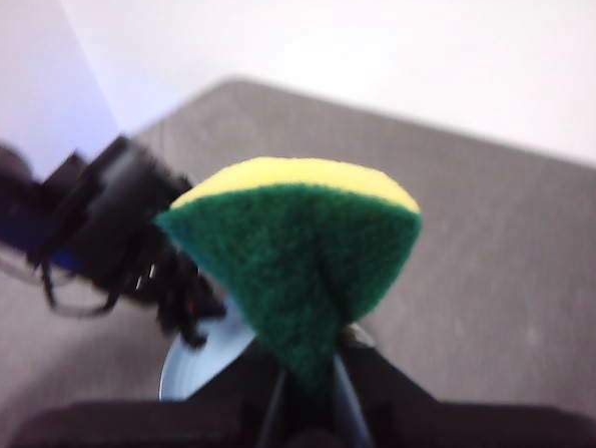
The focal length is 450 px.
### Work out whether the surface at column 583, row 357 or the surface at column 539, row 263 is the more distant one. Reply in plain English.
Between the surface at column 583, row 357 and the surface at column 539, row 263, the object deeper in the scene is the surface at column 539, row 263.

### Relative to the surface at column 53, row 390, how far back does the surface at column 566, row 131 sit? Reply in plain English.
Seen from the camera, the surface at column 566, row 131 lies further off than the surface at column 53, row 390 by about 147 millimeters.

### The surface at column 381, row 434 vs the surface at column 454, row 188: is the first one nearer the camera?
Yes.

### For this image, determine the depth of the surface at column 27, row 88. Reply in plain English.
The scene depth at the surface at column 27, row 88 is 1151 millimeters.

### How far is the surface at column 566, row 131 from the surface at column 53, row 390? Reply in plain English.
The real-world distance between the surface at column 566, row 131 and the surface at column 53, row 390 is approximately 763 millimeters.

